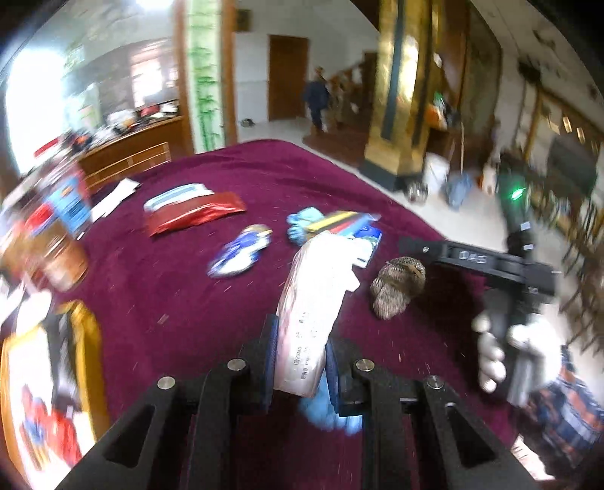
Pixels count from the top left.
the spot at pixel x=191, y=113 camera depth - 987 millimetres
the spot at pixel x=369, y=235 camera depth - 311 millimetres
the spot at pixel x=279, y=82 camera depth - 3627 millimetres
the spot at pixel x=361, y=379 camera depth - 73 millimetres
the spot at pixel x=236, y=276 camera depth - 288 millimetres
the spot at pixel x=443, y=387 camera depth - 61 millimetres
